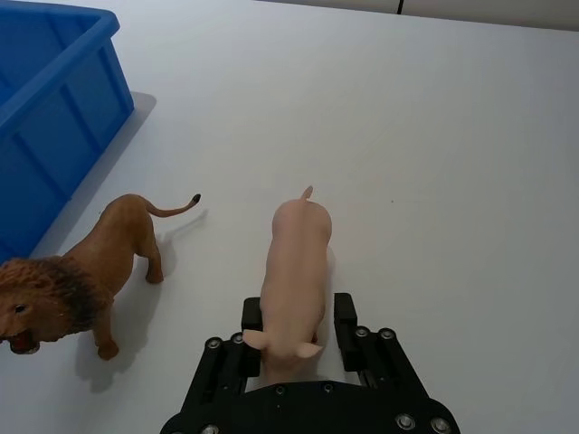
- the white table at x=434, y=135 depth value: 11 inches.
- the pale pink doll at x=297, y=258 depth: 7 inches.
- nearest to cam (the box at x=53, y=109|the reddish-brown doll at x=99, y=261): The reddish-brown doll.
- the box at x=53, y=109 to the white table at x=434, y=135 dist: 10 inches.
